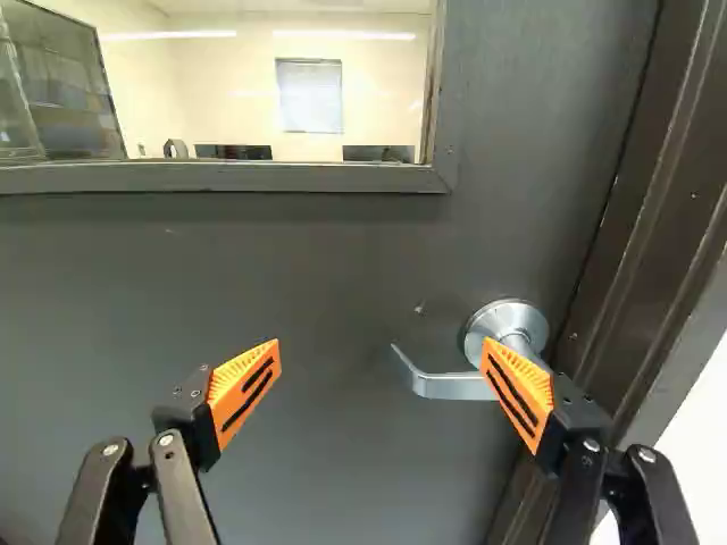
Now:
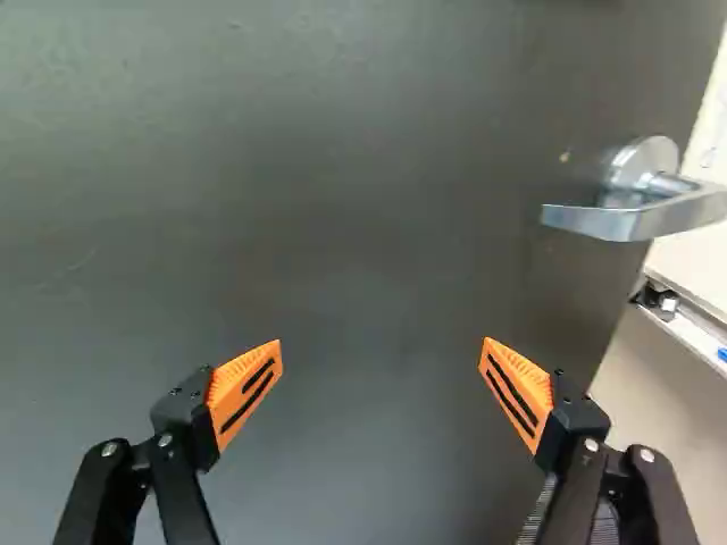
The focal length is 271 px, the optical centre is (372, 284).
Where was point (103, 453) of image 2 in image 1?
on the gripper
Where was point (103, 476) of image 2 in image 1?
on the gripper
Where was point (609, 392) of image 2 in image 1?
hidden
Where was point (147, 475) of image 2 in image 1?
on the gripper
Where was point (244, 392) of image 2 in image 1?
on the gripper
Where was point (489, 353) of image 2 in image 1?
on the gripper
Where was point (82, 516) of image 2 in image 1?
on the gripper
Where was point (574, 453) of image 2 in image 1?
on the gripper
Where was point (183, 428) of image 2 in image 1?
on the gripper
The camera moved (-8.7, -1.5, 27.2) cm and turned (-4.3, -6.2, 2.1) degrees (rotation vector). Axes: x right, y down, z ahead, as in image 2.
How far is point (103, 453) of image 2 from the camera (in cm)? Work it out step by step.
Match in image 1: it moves with the camera, so can't triangulate
Depth by eye ~ 9.6 cm
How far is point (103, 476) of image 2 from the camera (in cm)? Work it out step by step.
Match in image 1: it moves with the camera, so can't triangulate
Depth by eye ~ 8.9 cm
